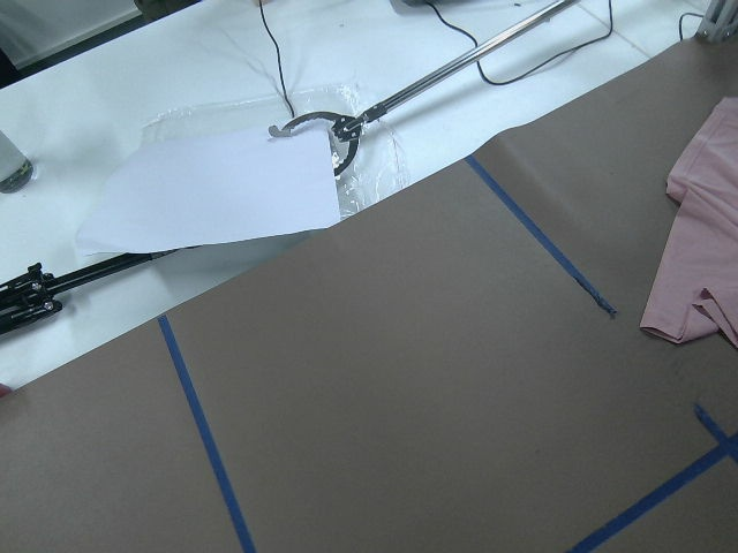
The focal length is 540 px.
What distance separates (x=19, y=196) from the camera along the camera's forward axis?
741 mm

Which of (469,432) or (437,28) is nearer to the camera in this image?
(469,432)

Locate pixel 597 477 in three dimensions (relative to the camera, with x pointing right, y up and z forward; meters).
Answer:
(0.192, -0.167, 0.450)

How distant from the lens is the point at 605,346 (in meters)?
0.507

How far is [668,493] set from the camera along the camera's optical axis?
442 mm

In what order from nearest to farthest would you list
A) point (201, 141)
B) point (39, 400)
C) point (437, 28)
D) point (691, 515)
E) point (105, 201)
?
point (691, 515)
point (39, 400)
point (105, 201)
point (201, 141)
point (437, 28)

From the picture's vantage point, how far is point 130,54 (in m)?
0.898

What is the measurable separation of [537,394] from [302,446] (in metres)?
0.216

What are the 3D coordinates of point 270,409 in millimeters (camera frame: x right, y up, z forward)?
(-91, -119, 490)

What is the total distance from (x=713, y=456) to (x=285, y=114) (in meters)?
0.682

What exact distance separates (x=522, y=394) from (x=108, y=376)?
389 mm

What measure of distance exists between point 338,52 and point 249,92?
16.4 cm

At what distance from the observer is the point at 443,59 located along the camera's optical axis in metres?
0.872

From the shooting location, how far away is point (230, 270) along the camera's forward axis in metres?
0.622

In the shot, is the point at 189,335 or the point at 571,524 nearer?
the point at 571,524

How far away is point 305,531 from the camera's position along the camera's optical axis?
43.9 cm

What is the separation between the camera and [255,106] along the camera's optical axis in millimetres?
825

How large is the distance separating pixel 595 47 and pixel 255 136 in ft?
1.766

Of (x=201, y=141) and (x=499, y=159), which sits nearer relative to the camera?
(x=499, y=159)

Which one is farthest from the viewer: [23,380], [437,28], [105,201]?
[437,28]

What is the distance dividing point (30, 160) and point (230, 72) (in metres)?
0.326

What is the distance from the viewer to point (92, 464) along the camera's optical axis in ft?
1.546

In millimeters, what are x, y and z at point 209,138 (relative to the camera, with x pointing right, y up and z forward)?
(-232, 204, 775)
